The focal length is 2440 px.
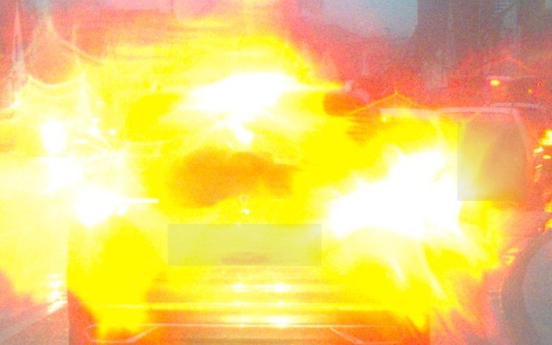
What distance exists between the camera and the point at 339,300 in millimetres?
11285

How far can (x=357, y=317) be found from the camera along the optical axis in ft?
37.0

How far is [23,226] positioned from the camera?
11300mm

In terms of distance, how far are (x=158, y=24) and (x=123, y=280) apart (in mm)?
1196

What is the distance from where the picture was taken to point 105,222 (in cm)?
1148

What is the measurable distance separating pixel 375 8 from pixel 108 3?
49.1 inches

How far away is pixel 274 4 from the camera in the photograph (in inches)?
442

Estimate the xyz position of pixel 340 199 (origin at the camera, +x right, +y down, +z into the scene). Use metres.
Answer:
(0.30, 0.12, 11.32)

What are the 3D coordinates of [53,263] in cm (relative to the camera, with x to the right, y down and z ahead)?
(-103, 42, 1128)

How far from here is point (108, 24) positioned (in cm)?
1125

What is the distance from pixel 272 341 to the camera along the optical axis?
11254mm

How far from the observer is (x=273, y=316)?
11.3 meters

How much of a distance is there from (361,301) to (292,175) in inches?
26.1

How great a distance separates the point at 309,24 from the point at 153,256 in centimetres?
129

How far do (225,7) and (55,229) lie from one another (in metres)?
1.30

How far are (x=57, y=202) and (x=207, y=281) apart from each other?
80 centimetres

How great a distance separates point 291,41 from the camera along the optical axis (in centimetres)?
1134

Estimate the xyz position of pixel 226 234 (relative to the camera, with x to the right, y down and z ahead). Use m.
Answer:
(-0.23, 0.29, 11.39)
